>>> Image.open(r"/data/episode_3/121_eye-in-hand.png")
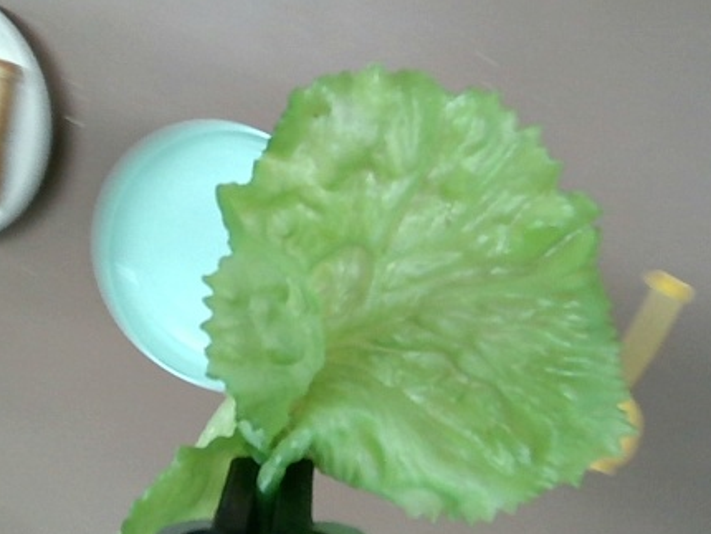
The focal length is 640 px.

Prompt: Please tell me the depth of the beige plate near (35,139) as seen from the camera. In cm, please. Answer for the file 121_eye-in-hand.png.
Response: The beige plate near (35,139) sits 47.5 cm from the camera.

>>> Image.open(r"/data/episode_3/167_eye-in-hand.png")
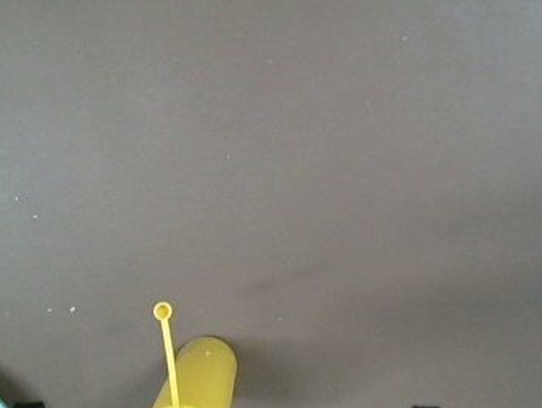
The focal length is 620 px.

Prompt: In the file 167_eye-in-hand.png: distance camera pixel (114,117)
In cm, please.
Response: Along the camera's viewing axis, pixel (114,117) is 47.0 cm out.

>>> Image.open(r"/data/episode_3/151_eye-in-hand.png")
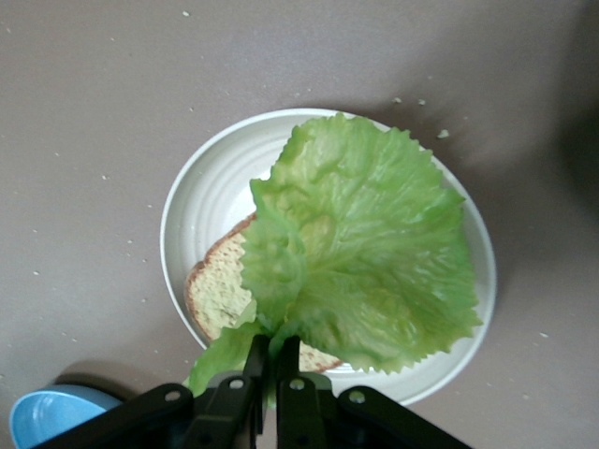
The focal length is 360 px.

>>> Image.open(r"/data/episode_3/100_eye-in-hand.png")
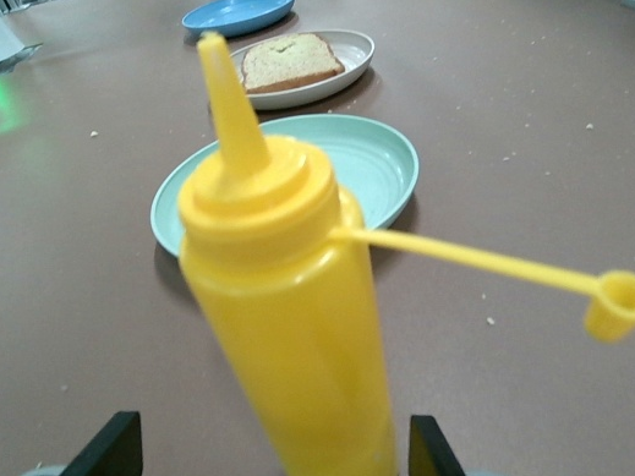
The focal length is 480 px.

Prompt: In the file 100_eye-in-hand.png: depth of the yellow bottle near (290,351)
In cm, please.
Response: From where the picture was taken, the yellow bottle near (290,351) is about 11.4 cm away.

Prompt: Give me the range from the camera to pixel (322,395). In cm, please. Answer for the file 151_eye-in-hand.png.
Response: The estimated depth of pixel (322,395) from the camera is 12.0 cm.

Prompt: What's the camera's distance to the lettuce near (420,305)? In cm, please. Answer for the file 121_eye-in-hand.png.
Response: The lettuce near (420,305) lies at roughly 16.1 cm from the camera.

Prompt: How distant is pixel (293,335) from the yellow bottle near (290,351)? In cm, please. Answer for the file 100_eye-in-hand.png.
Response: distance from the yellow bottle near (290,351) to pixel (293,335) is roughly 0.6 cm

